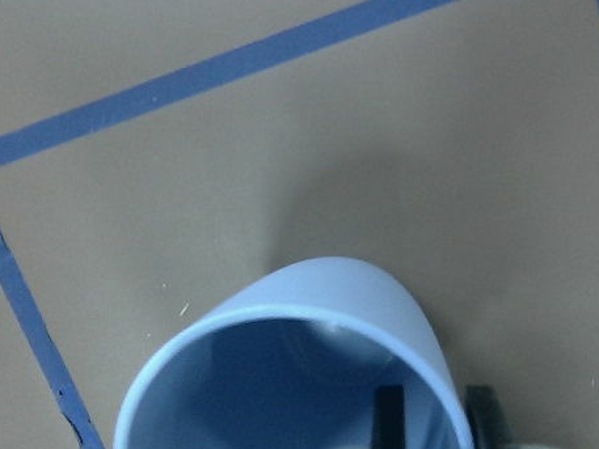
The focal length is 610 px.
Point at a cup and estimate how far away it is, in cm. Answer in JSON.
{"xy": [290, 395], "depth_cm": 21.9}
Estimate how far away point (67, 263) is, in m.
0.229
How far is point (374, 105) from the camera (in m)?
0.213
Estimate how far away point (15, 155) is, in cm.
22.0
